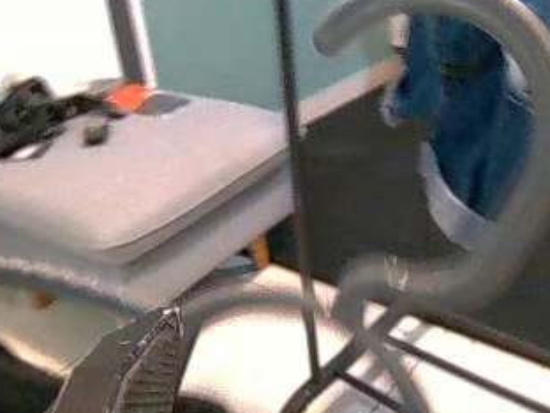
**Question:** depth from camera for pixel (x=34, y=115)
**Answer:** Somewhere near 1342 mm.

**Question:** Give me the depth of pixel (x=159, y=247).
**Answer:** The camera is 1002 mm from pixel (x=159, y=247).

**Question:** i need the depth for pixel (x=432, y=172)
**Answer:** About 601 mm.

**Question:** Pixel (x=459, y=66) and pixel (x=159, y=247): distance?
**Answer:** That's roughly 555 mm.

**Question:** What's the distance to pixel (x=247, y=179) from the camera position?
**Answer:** Its depth is about 1073 mm.

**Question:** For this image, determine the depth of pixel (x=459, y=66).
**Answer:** 574 mm, roughly.

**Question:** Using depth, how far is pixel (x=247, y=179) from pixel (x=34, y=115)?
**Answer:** About 496 mm.

